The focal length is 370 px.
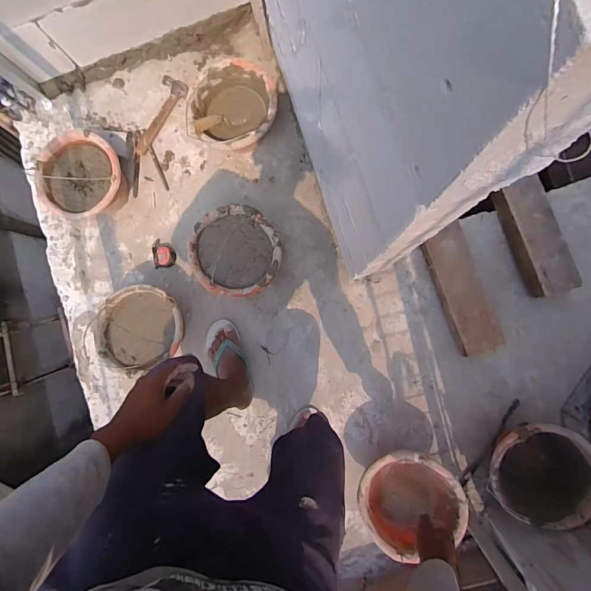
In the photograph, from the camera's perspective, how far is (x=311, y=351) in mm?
1154

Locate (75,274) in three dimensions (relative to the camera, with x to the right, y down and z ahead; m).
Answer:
(-0.734, -0.070, 1.221)

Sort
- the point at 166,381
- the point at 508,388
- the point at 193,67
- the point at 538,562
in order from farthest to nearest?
the point at 193,67 → the point at 508,388 → the point at 538,562 → the point at 166,381

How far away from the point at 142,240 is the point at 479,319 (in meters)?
1.08

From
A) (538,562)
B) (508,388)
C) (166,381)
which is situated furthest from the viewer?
(508,388)

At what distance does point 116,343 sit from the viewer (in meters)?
1.06

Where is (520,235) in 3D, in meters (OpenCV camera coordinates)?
(0.634, -0.168, 1.032)

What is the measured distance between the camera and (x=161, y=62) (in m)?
1.22

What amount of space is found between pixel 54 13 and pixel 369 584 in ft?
6.13

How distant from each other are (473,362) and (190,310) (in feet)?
2.95

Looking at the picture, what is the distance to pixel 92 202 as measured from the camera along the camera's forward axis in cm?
106.9

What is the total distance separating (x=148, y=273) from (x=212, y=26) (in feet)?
2.75

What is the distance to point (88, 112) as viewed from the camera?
1249 millimetres

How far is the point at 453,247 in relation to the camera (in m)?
1.05

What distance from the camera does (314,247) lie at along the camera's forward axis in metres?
1.16

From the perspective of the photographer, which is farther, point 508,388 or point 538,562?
point 508,388

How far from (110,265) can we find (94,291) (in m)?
0.10

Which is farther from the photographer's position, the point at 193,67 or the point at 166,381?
the point at 193,67

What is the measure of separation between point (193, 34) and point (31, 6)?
0.44m

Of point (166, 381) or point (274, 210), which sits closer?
point (166, 381)

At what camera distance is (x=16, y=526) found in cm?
36.1

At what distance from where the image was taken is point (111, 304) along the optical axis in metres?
1.05

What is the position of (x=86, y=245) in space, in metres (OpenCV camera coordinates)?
(-0.699, -0.166, 1.222)
